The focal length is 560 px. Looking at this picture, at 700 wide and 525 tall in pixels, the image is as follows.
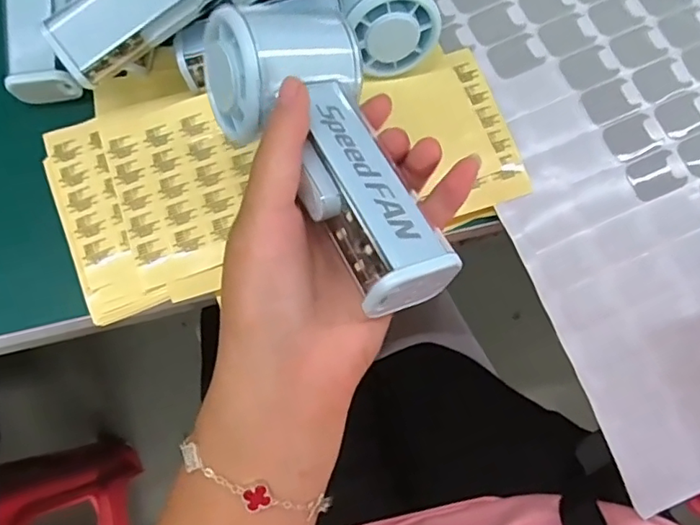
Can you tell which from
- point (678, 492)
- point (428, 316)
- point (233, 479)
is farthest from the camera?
point (428, 316)

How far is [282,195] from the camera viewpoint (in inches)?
8.31

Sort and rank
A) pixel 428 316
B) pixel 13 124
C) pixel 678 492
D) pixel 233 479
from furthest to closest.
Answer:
1. pixel 13 124
2. pixel 428 316
3. pixel 678 492
4. pixel 233 479

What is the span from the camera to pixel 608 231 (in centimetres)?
32.7

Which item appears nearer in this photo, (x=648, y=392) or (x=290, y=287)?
(x=290, y=287)

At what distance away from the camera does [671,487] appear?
1.031 feet

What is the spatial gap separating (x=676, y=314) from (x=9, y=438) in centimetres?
96.5

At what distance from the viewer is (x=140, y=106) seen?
0.347 meters

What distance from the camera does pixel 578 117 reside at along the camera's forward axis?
0.345 m

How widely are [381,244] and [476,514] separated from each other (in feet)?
0.860

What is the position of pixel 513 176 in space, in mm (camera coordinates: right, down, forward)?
(97, -51, 332)

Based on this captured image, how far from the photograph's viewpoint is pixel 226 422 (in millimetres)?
196

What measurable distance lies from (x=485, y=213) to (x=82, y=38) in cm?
24.7

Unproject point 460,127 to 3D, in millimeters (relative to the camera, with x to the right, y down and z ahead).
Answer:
(66, -82, 337)

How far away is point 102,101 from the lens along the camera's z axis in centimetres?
35.2

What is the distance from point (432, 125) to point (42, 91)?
239 mm

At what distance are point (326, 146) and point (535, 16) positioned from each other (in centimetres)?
22.1

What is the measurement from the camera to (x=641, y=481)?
31.5 cm

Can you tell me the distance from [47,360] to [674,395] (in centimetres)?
89.9

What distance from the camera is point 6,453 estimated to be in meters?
0.881

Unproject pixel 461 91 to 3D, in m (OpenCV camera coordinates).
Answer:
(0.068, -0.105, 0.345)

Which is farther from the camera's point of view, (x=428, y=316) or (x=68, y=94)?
(x=428, y=316)
